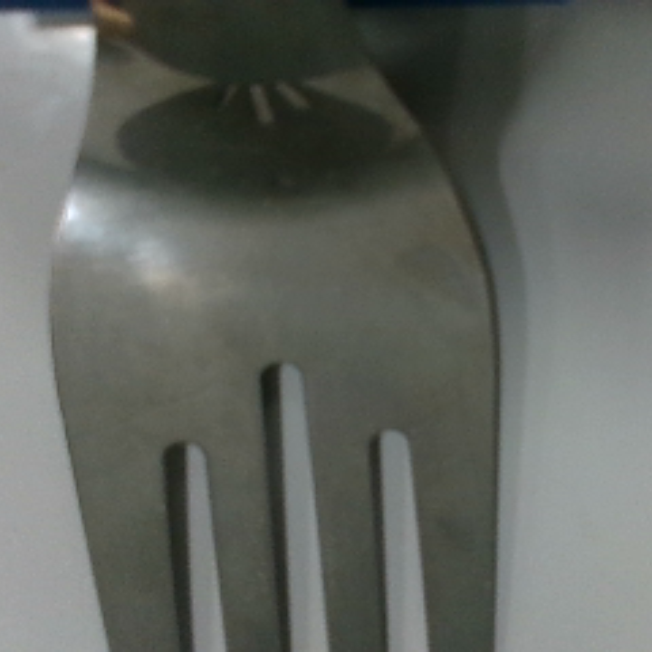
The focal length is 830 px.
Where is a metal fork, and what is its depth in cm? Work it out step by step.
Position in the image: (264, 218)
Edges: (52, 326), (493, 326)
Apparent size = 493 − 52 = 441 px
Physical size ≈ 4.1 cm
Distance from the camera = focal length × physical size / apparent size = 830 × 4.1 / 441 = 7.7 cm
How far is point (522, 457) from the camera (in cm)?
9.4
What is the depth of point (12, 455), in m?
0.091
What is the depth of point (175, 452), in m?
0.085
